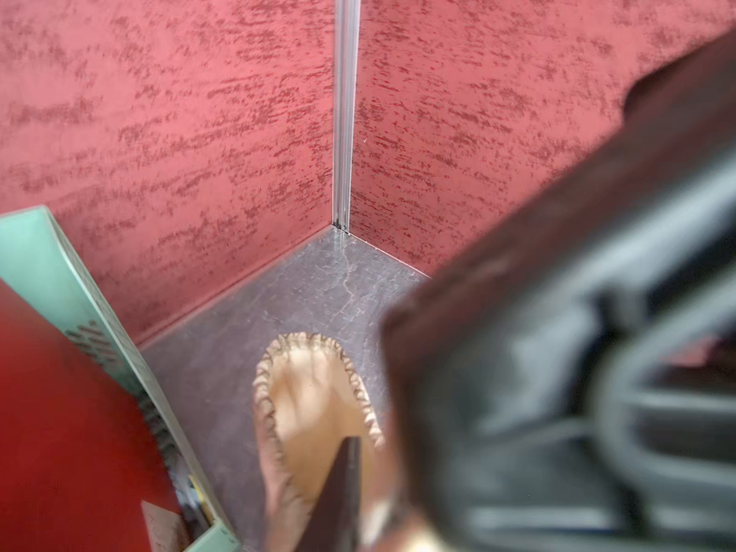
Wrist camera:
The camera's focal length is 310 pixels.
Prompt: depth from camera for the point at x=192, y=403
(in mm) No need to be exact. Number only.
Response: 448

Prompt: Distance of the point at x=375, y=294 from the lens? (in mm) No need to be exact. Number only.
Response: 636

Prompt: What's the camera depth reading for the point at x=215, y=433? (in mm) No need to be exact. Number only.
Response: 423

Prompt: I need to know which is nearer the camera, the point at x=120, y=83 or the point at x=226, y=338.
Response: point at x=120, y=83

Prompt: How far away from the viewer does the point at x=34, y=367 sit? (in mm) No need to be exact. Number only.
Response: 248

Prompt: From where this photo was taken, how far away is the point at x=178, y=329? (in mm) No need to be exact. Number only.
Response: 533

